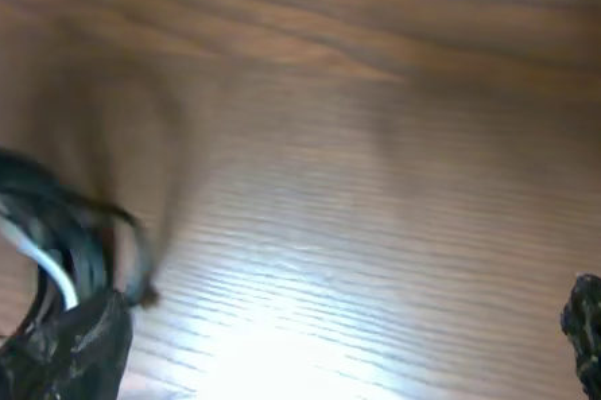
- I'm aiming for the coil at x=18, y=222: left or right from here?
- Left
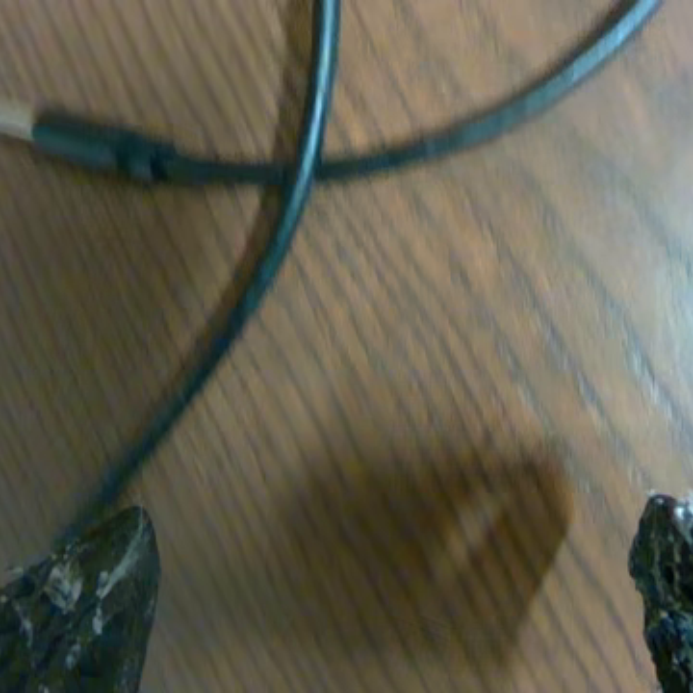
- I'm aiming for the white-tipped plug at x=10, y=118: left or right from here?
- Left
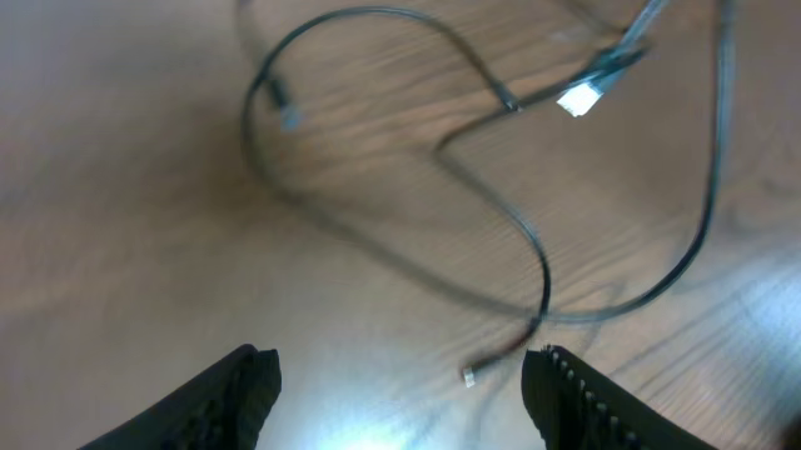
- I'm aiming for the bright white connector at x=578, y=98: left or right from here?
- Right
